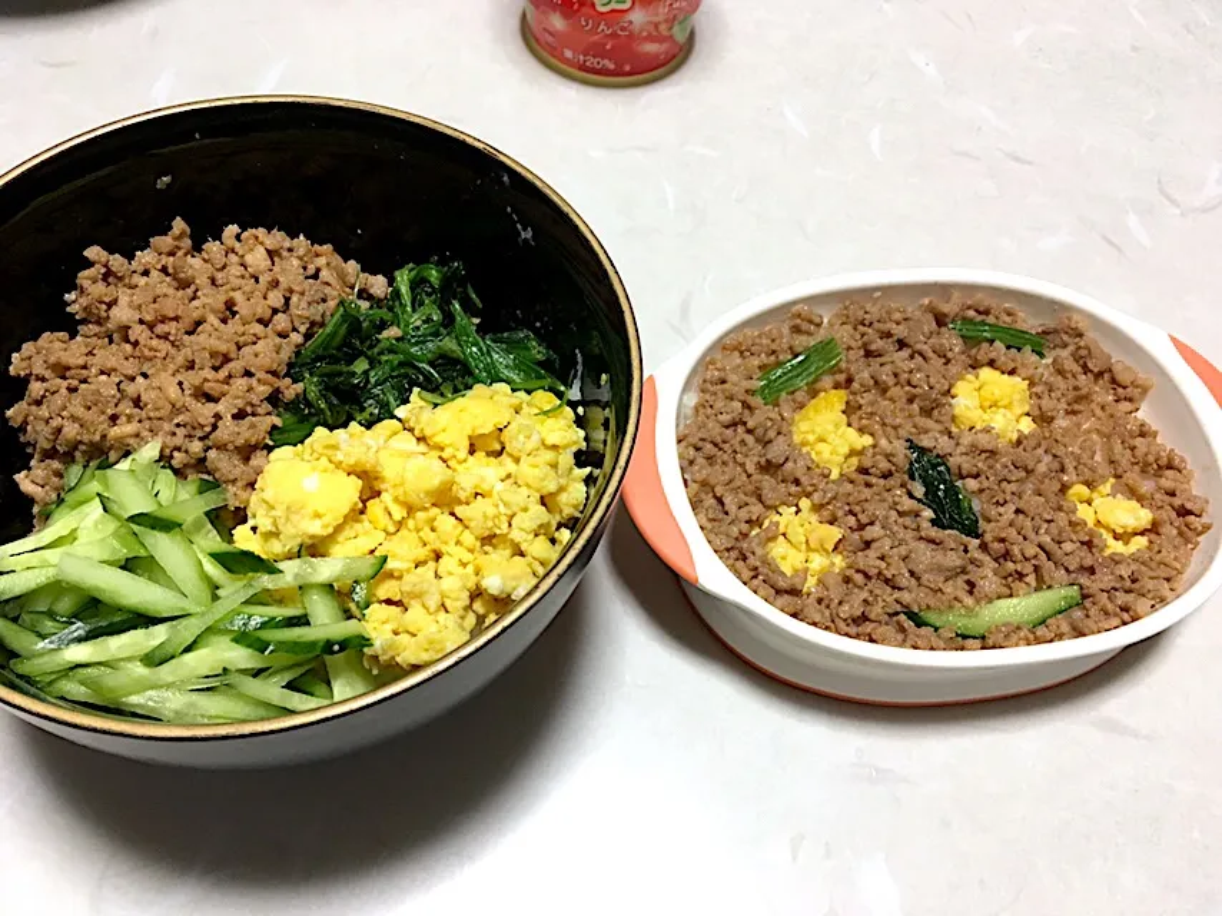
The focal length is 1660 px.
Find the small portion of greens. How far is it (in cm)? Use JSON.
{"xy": [405, 355], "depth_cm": 44.8}
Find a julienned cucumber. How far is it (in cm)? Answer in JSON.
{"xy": [1002, 611], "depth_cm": 45.1}
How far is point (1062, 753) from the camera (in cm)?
46.0
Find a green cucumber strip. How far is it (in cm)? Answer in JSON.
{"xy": [178, 704], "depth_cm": 39.2}
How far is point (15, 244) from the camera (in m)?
0.421
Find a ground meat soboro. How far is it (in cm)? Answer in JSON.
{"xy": [980, 461], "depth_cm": 47.7}
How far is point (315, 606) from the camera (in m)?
0.400
